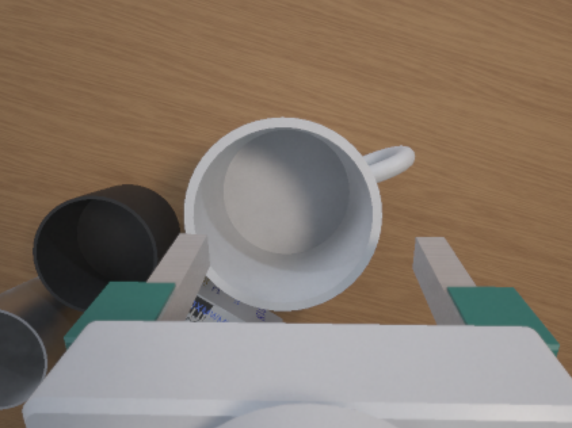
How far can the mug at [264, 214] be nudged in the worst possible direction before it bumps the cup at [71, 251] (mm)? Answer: ~28 millimetres
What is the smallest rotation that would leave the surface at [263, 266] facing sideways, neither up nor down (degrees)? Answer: ~2°
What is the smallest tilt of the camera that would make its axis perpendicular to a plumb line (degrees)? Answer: ~78°
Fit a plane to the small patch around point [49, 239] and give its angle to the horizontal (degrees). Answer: ~90°
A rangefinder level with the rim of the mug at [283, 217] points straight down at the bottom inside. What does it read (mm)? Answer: ~74 millimetres
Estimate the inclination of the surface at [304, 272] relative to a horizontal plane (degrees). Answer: ~88°
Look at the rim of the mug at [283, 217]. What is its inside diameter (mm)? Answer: ~89 millimetres
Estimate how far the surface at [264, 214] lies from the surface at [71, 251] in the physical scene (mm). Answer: ~127 millimetres
